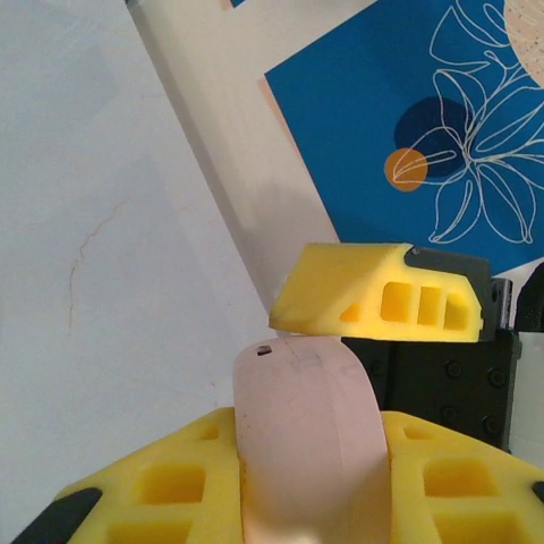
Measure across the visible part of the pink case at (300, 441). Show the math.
Physical span: about 2.4 cm
Edge pixels: (238, 446), (385, 436)
Apparent span = sqrt((385 - 238)^2 + (446 - 436)^2) = 147 px
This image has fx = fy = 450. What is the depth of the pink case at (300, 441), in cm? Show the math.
Depth = focal length * physical span / apparent span = 450 * 2.4 / 147 = 7.3 cm
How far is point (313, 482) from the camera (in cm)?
6.7
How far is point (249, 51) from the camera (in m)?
0.684
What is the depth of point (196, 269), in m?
0.550
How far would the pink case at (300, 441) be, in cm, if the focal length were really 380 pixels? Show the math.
Depth = focal length * physical span / apparent span = 380 * 2.4 / 147 = 6.2 cm
